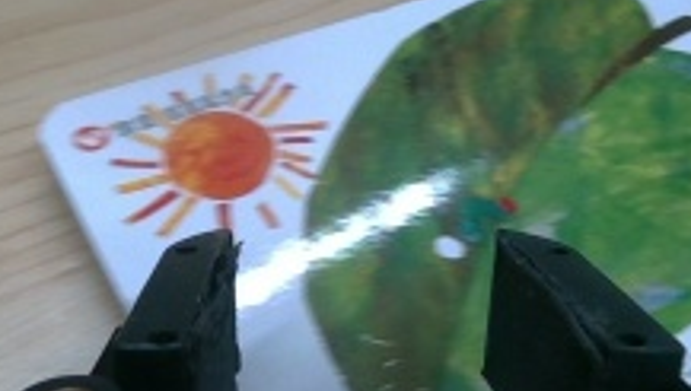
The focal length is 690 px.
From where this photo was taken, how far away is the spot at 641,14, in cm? 19.5 centimetres
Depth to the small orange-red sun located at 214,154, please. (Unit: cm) 13.8 centimetres
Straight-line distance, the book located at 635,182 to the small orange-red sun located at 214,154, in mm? 88 millimetres
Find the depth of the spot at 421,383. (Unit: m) 0.102 metres
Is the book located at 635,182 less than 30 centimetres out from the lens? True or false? true
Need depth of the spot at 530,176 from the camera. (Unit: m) 0.145 metres
